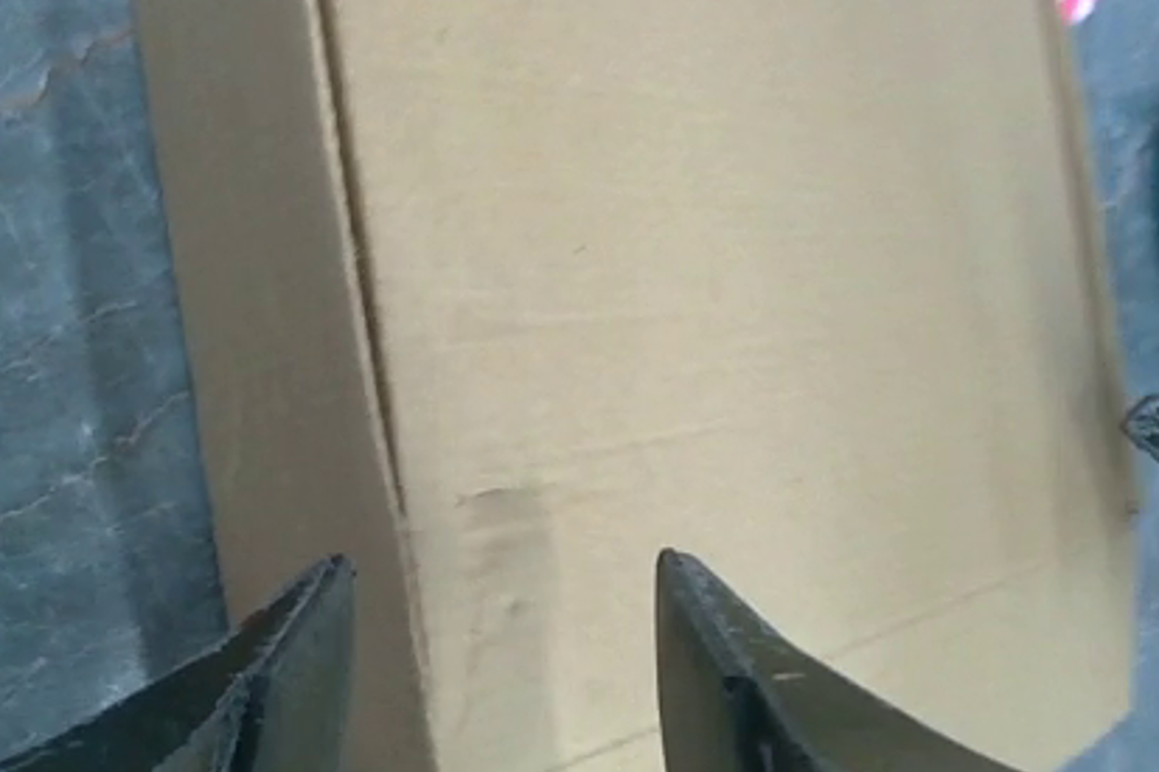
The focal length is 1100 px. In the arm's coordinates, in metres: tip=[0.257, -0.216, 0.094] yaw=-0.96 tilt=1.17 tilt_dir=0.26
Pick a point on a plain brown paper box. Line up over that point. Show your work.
Plain brown paper box: pixel (621, 144)
Where the gripper would land: (412, 587)
Error right in the image: about 0.042 m
Error up in the image: about 0.081 m
Image right, in the arm's axes = (cos(yaw), sin(yaw)) = (cos(-0.96), sin(-0.96)) = (0.574, -0.819)
Image up, in the arm's axes = (-sin(yaw), cos(yaw)) = (0.819, 0.574)
Move = error right * image right + error up * image up = 0.042 * (0.574, -0.819) + 0.081 * (0.819, 0.574) = (0.090, 0.012) m
Target = tip + move = (0.257, -0.216) + (0.090, 0.012) = (0.347, -0.204) m
Length of the move = sqrt(0.090^2 + 0.012^2) = 0.091 m
Lined up already (within 0.02 m)? 0.091 >= 0.02, so no
